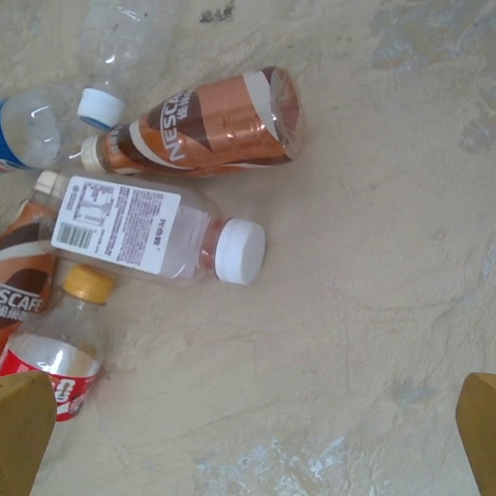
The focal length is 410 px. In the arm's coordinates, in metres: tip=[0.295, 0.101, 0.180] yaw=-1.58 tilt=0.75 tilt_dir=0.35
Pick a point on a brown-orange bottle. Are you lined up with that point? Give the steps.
Brown-orange bottle: pixel (204, 129)
Going straight down, the gripper lands at: (344, 358)
Gap right in the picture: about -0.067 m
Gap up in the picture: about 0.132 m
Picture right, in the arm's axes = (cos(yaw), sin(yaw)) = (cos(-1.58), sin(-1.58)) = (-0.009, -1.000)
Picture up, in the arm's axes = (-sin(yaw), cos(yaw)) = (1.000, -0.009)
Move = gap right * picture right + gap up * picture up = -0.067 * (-0.009, -1.000) + 0.132 * (1.000, -0.009) = (0.133, 0.066) m
Target = tip + move = (0.295, 0.101) + (0.133, 0.066) = (0.428, 0.167) m
Distance to move = sqrt(0.133^2 + 0.066^2) = 0.148 m
Lined up (within 0.02 m)? 0.148 >= 0.02, so no
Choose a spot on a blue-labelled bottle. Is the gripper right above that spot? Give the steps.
Blue-labelled bottle: pixel (2, 134)
Going straight down, the gripper lands at: (344, 358)
Gap right in the picture: about -0.232 m
Gap up in the picture: about 0.158 m
Picture right, in the arm's axes = (cos(yaw), sin(yaw)) = (cos(-1.58), sin(-1.58)) = (-0.009, -1.000)
Picture up, in the arm's axes = (-sin(yaw), cos(yaw)) = (1.000, -0.009)
Move = gap right * picture right + gap up * picture up = -0.232 * (-0.009, -1.000) + 0.158 * (1.000, -0.009) = (0.160, 0.231) m
Target = tip + move = (0.295, 0.101) + (0.160, 0.231) = (0.455, 0.332) m
Distance to move = sqrt(0.160^2 + 0.231^2) = 0.281 m
Lined up (within 0.02 m)? 0.281 >= 0.02, so no
